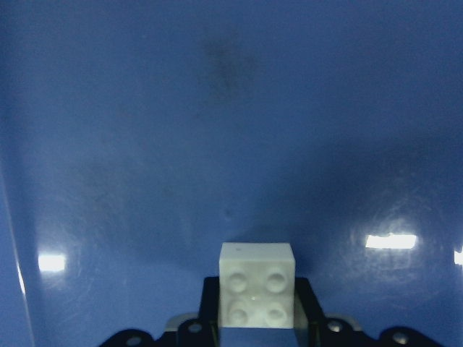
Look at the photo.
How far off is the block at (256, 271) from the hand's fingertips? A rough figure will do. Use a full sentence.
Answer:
Distance from the claw tips to the block at (256, 271) is estimated at 1 in.
